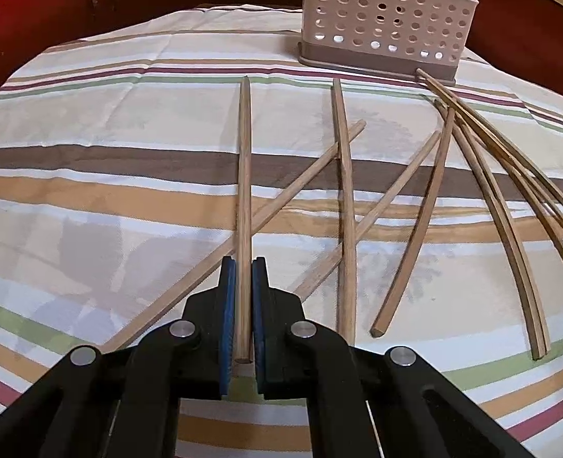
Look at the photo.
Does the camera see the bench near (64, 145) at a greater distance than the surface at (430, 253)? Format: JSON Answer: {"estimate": true}
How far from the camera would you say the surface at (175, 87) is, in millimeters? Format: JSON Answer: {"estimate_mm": 263}
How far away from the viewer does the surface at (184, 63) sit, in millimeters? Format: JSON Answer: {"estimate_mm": 293}
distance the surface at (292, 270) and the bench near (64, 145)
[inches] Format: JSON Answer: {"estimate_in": 8.2}
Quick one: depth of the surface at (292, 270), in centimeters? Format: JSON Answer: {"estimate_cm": 16.4}
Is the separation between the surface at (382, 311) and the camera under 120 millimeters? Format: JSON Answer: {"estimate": false}
